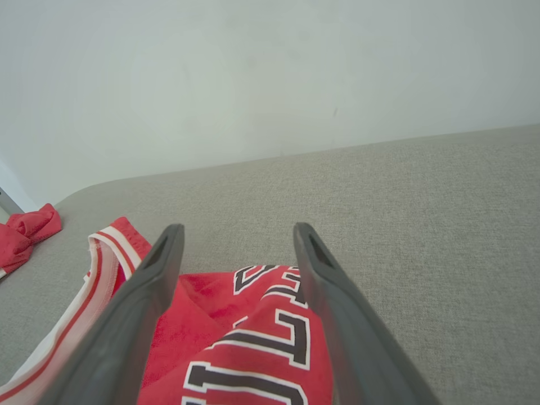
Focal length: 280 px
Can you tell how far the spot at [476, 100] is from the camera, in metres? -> 0.416 meters
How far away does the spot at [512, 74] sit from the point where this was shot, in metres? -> 0.384 meters
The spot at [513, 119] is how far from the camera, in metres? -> 0.418 meters
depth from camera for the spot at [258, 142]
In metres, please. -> 0.554 meters
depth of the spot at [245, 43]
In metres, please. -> 0.448 meters
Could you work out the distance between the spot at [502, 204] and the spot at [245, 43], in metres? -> 0.412 meters
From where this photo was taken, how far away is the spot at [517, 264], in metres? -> 0.171 meters
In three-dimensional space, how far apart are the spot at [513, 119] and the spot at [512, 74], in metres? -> 0.067 meters
